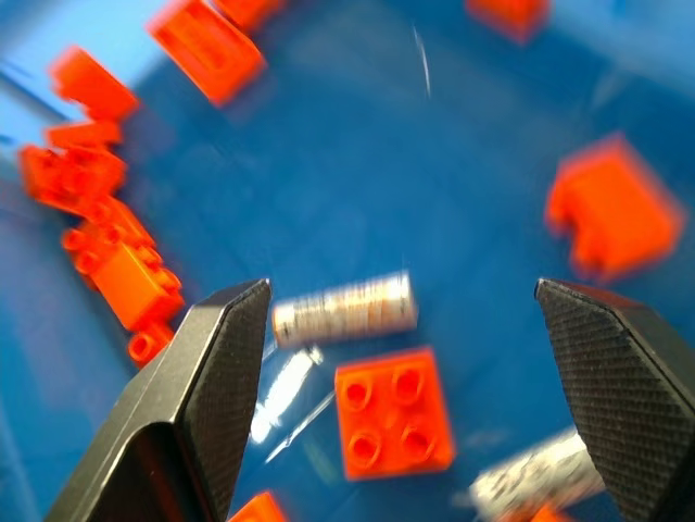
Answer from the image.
- So how far away from us is point 433,435 in this picture?
- ~0.118 m.
- distance from camera to point 413,370?
- ~0.125 m.
- What's the z-distance of point 483,274 from the camera?
- ~0.142 m.
- What depth would a depth sensor at the camera report for point 614,297?
- ~0.081 m.
- I need to know which is nearer the camera, point 210,50 or point 368,384.
- Point 368,384.
